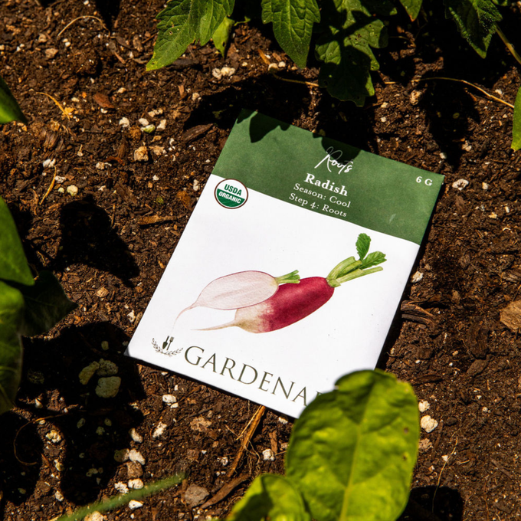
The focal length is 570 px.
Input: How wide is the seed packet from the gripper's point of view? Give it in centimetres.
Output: 8.7 cm.
